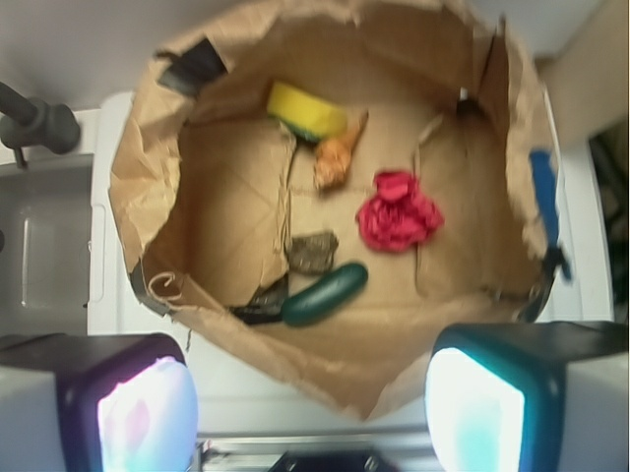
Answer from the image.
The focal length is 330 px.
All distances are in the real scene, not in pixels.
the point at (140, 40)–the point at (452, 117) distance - 0.259 m.
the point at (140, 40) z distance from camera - 0.240 m.
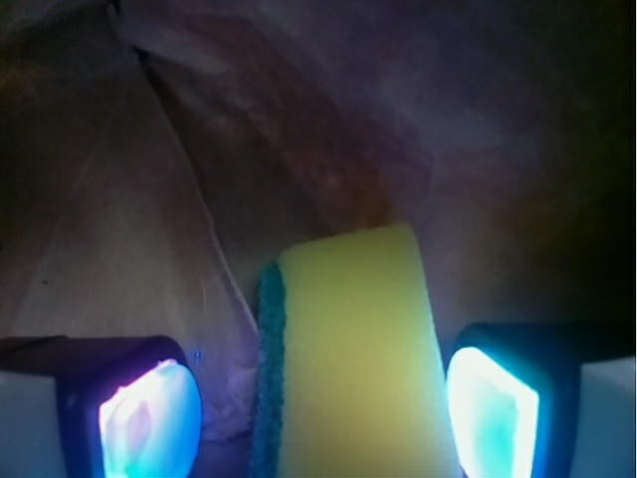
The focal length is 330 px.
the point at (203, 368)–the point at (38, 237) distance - 0.047 m.
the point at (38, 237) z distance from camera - 0.069 m.
